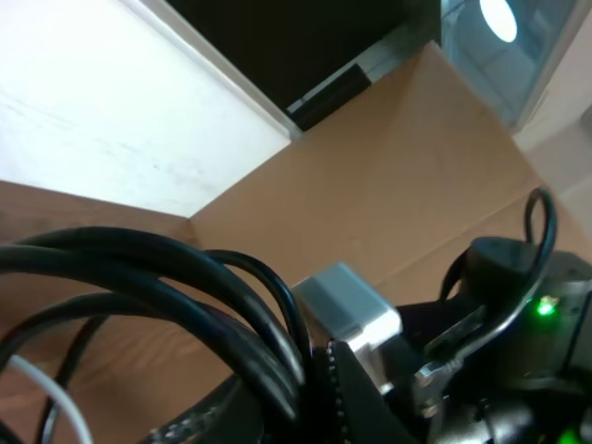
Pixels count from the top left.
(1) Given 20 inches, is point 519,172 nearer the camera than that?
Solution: No
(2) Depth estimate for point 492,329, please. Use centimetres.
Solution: Approximately 16.3 centimetres
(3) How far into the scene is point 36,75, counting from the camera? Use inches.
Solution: Approximately 20.3 inches
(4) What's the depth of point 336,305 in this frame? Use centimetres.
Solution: Approximately 14.6 centimetres
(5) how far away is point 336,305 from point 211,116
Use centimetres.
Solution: Approximately 68.8 centimetres
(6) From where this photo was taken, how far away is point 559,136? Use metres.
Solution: Approximately 2.917 metres
